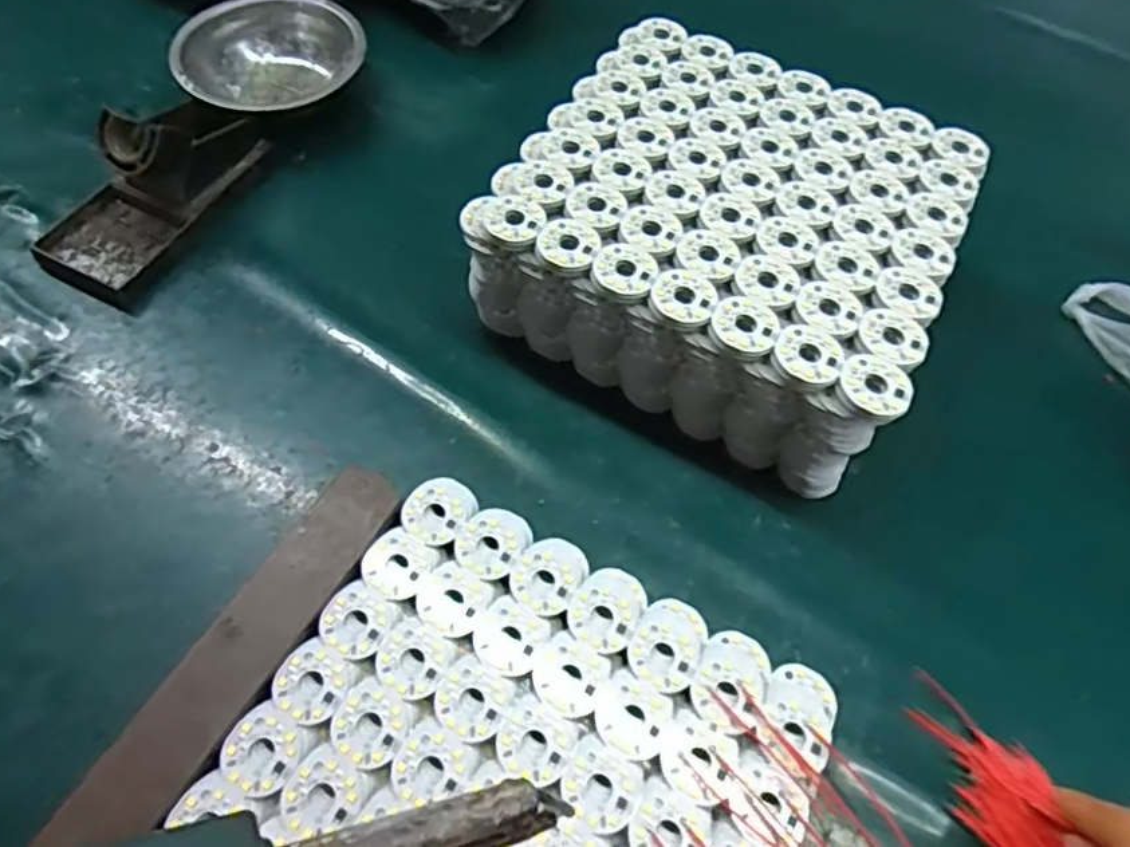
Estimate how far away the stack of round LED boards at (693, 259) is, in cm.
44.3
